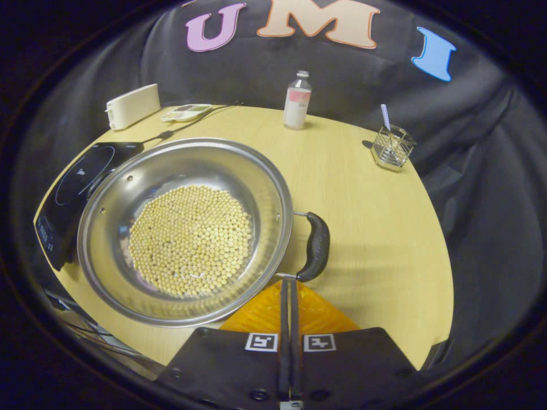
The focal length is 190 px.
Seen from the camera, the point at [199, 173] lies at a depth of 26.7 centimeters.
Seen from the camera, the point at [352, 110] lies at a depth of 51.2 centimeters.
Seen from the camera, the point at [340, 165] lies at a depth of 35.8 centimeters.
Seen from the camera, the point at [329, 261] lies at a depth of 20.6 centimeters.
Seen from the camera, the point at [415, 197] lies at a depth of 30.6 centimeters.
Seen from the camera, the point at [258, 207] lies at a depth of 22.4 centimeters.
